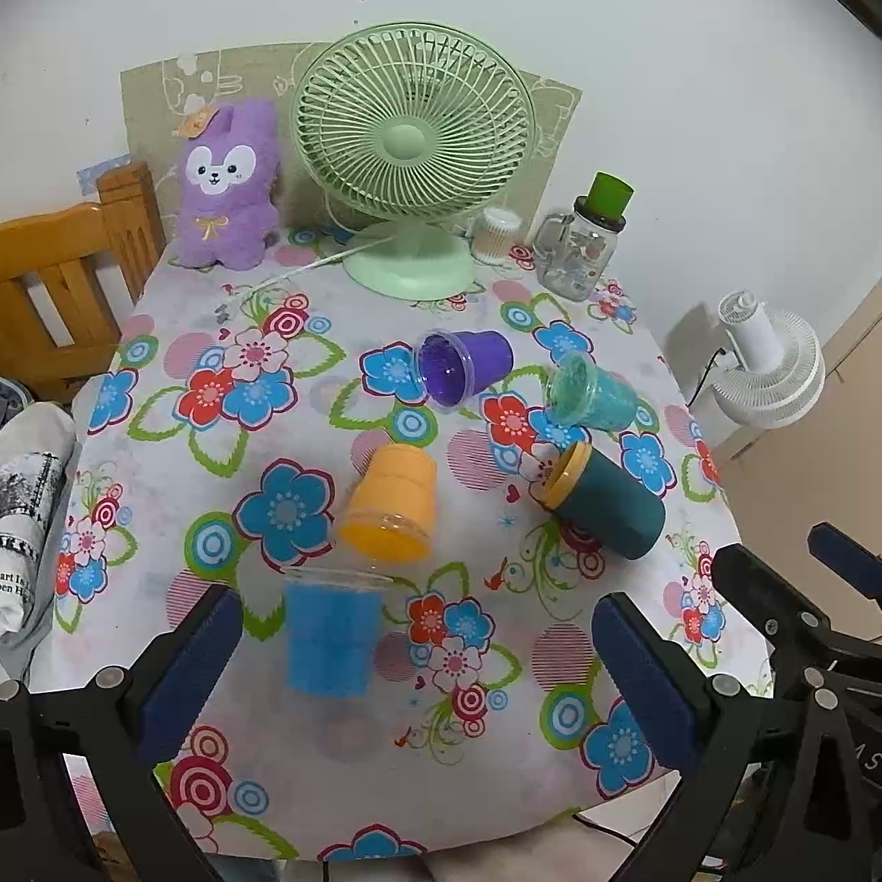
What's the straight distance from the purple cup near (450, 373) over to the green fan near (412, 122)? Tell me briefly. approx 0.237 m
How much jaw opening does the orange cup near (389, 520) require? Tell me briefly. About 0.058 m.
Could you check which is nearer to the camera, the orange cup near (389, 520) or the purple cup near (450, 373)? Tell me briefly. It's the orange cup.
